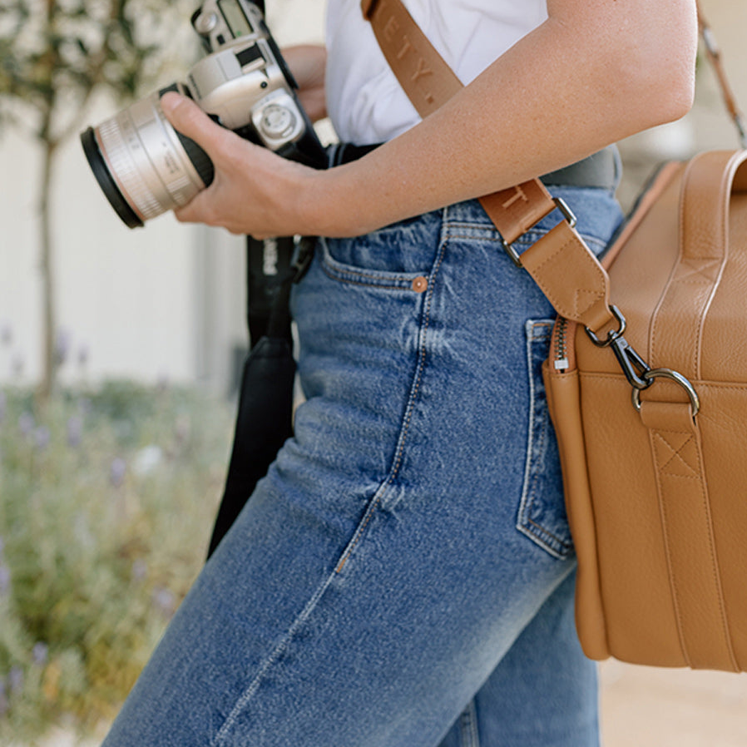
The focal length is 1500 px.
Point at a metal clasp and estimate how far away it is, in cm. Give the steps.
Pixel: (622, 351)
Opposite edges: (609, 304), (643, 388)
Span in the image = sqrt((643 - 609)^2 + (388 - 304)^2) = 91 px
True span ≈ 5.3 cm
Distance from the camera = focal length * true span / span in the image = 1500 * 5.3 / 91 = 87.4 cm
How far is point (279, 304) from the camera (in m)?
1.08
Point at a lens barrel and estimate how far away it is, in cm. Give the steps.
Pixel: (145, 162)
Opposite edges: (98, 125), (191, 199)
Span in the image = sqrt((191 - 98)^2 + (199 - 125)^2) = 119 px
True span ≈ 7.9 cm
Distance from the camera = focal length * true span / span in the image = 1500 * 7.9 / 119 = 99.6 cm
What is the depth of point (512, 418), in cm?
90.9
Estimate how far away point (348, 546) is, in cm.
89.1
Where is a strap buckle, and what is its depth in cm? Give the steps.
Pixel: (561, 209)
Opposite edges: (509, 256), (567, 206)
Span in the image = sqrt((567 - 509)^2 + (256 - 206)^2) = 77 px
True span ≈ 4.7 cm
Distance from the camera = focal length * true span / span in the image = 1500 * 4.7 / 77 = 91.6 cm
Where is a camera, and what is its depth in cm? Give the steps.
Pixel: (224, 94)
Opposite edges: (108, 200), (278, 48)
Span in the image = sqrt((278 - 108)^2 + (200 - 48)^2) = 228 px
True span ≈ 15.2 cm
Distance from the camera = focal length * true span / span in the image = 1500 * 15.2 / 228 = 100.0 cm
